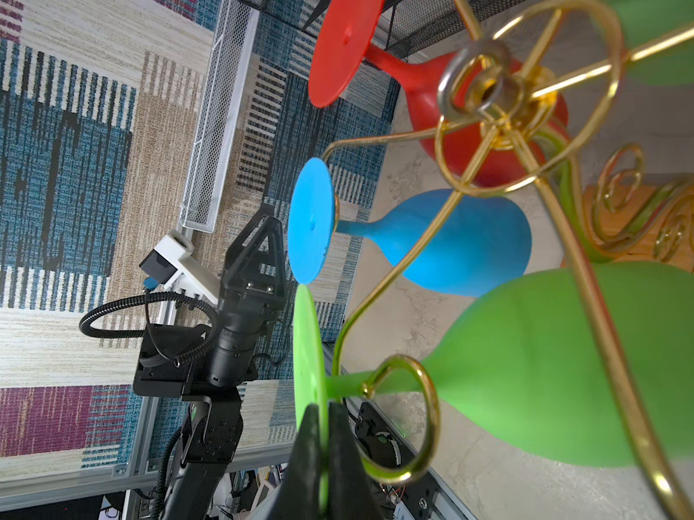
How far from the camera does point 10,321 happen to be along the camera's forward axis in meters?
0.460

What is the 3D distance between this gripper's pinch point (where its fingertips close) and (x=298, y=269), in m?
0.112

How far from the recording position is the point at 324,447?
7.6 cm

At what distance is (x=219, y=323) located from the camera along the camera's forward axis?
319 millimetres

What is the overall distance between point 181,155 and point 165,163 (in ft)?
0.107

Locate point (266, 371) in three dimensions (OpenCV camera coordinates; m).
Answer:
(-0.209, 0.267, 0.740)

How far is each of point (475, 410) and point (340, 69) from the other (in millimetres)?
167

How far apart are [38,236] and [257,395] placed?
54.8 cm

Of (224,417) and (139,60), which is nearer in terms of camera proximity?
(224,417)

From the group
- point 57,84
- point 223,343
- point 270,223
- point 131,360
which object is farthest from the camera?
point 131,360

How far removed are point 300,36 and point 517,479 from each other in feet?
2.593

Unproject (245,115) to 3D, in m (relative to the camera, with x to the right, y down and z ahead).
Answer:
(-0.211, -0.281, 0.587)

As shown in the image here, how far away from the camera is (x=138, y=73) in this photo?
0.483 meters

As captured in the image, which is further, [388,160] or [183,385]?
[388,160]

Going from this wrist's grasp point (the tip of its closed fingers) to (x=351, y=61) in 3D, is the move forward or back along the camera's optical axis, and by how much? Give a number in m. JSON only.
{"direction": "forward", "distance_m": 0.057}

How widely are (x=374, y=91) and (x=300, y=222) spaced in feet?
2.108

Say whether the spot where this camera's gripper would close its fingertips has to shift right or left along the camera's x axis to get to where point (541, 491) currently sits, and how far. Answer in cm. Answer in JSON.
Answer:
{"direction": "right", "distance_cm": 22.7}

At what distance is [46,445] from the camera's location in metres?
0.524

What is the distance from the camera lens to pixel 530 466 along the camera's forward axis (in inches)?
14.49

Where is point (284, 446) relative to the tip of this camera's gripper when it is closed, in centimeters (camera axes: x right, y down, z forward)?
(-16.8, 43.4, 71.1)

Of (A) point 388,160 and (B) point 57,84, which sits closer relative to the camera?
(B) point 57,84

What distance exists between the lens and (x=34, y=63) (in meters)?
0.413

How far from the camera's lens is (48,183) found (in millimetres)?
450

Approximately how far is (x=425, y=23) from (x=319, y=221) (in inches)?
21.73

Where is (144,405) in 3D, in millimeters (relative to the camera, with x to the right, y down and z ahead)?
(-424, 285, 580)

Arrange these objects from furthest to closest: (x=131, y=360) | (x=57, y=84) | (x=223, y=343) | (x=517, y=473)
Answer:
(x=131, y=360), (x=57, y=84), (x=517, y=473), (x=223, y=343)

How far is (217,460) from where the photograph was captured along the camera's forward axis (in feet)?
1.123
